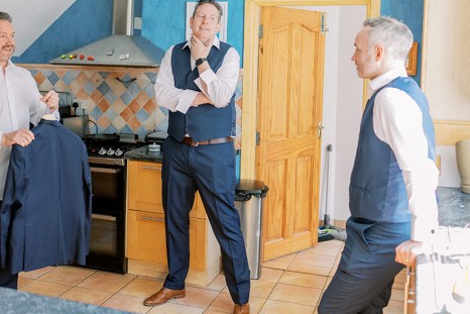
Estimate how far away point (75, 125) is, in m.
4.97
